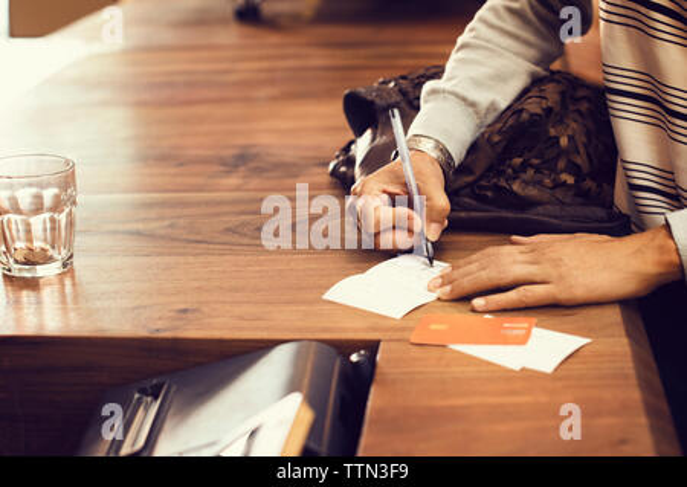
[request] how far away is the orange card at 472,330 from the dark handbag at 507,158
Measure in feet. No need to be exact. Just the number.
[reply] 1
[request] how far is the black folder at 240,406 from the pen at 409,177 in real life
Measure in feet. No need to be exact. Just the number.
[reply] 1
[request] Depth reading at the wristwatch in feet? No need to be exact. Just the number.
[reply] 5
[request] Give the depth of the dark handbag relative to the camera. Measure in feet. No need to be exact. Just the number.
[reply] 5
